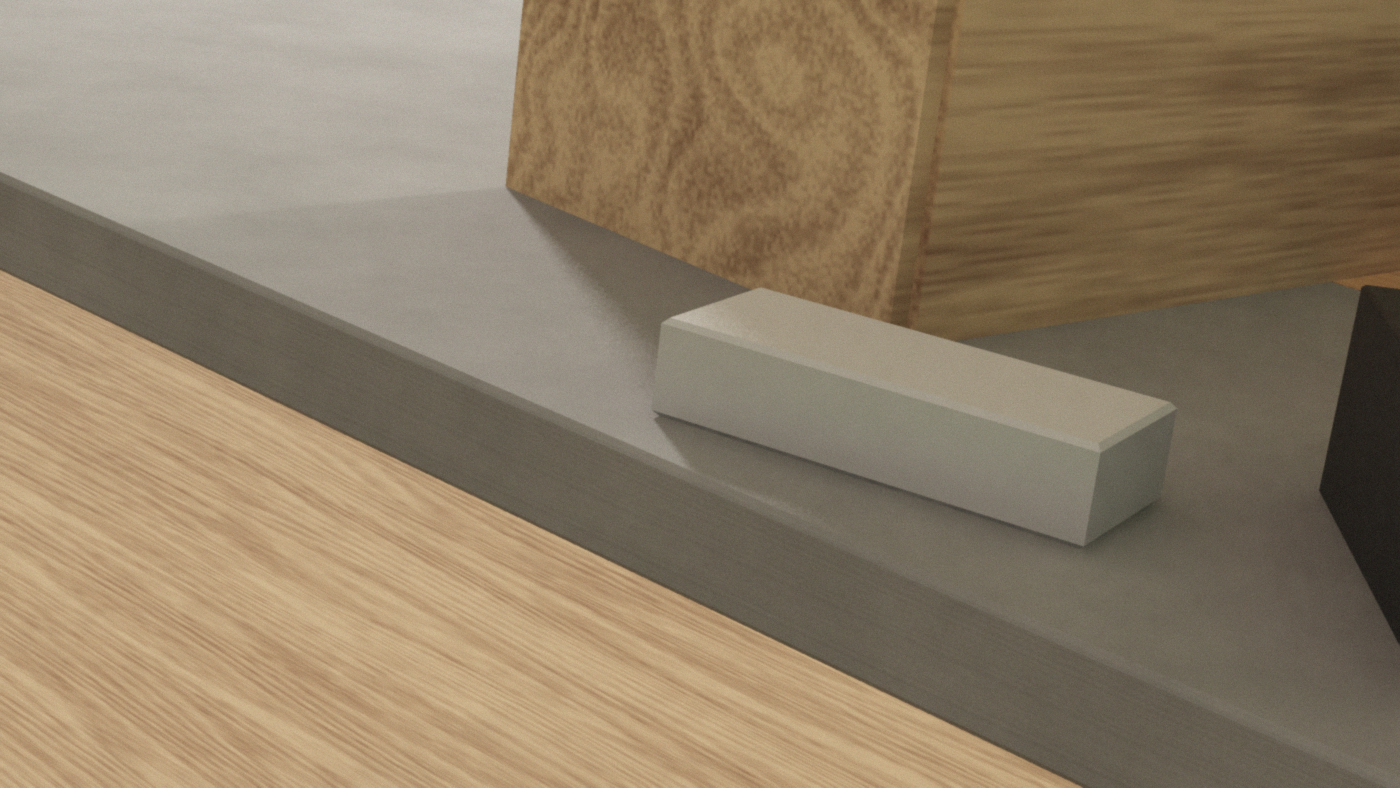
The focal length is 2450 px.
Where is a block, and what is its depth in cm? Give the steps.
Position in the image: (916, 413)
Edges: (659, 344), (1162, 485)
Span in the image = sqrt((1162 - 659)**2 + (485 - 344)**2) = 522 px
Physical span ~ 12.0 cm
Depth = focal length * physical span / span in the image = 2450 * 12.0 / 522 = 56.3 cm
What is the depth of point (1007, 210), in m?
0.664
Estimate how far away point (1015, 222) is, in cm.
66.8
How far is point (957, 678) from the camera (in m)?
0.500
